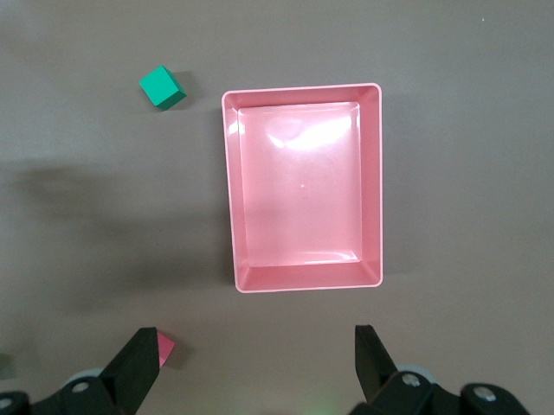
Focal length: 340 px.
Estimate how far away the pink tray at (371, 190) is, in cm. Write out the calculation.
Real size ≈ 24.7 cm
Edge pixels: (228, 193), (382, 184)
Apparent size = sqrt((382 - 228)^2 + (193 - 184)^2) = 154 px
Distance = focal length * real size / apparent size = 340 * 24.7 / 154 = 54.5 cm
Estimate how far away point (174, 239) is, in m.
0.645
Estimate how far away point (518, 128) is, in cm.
60.1
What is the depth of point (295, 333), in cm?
67.1
